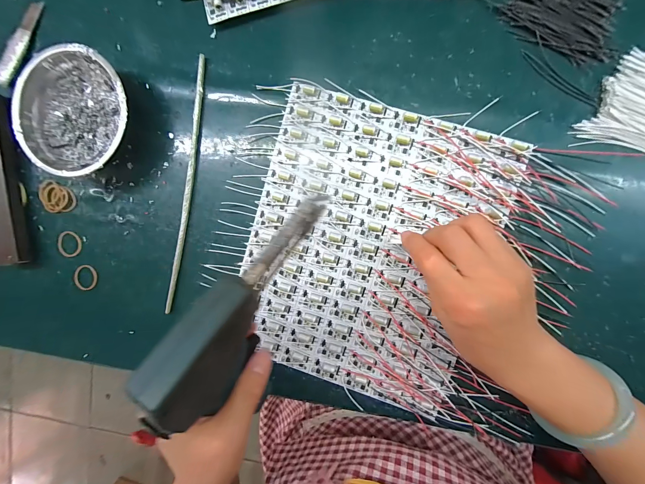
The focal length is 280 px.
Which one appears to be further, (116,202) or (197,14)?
(116,202)

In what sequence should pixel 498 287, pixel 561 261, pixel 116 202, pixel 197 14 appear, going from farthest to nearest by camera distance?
pixel 116 202 → pixel 197 14 → pixel 561 261 → pixel 498 287

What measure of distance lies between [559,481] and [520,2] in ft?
2.454

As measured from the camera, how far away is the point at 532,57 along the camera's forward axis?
25.8cm

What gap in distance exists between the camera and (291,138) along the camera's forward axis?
0.955ft

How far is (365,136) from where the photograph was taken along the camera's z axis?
11.08 inches

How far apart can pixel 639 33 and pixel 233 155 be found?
1.285ft

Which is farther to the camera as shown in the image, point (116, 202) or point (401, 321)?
point (116, 202)

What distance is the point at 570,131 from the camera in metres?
0.260

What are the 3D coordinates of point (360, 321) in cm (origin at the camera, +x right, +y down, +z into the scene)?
(4.0, 8.4, 29.4)

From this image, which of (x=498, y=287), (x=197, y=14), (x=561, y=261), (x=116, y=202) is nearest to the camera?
(x=498, y=287)

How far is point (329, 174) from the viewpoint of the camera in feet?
0.946

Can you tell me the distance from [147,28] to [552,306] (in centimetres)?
50.6

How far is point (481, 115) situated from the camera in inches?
10.56

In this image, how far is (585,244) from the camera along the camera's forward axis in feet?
0.863

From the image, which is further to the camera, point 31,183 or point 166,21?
point 31,183

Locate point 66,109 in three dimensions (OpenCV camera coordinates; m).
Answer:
(-0.287, -0.149, 0.313)

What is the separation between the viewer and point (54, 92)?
30.1 centimetres

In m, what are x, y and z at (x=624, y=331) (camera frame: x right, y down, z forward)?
(0.287, 0.085, 0.264)

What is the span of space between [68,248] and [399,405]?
0.419 metres

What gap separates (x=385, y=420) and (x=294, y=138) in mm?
335

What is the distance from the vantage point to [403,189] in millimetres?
281
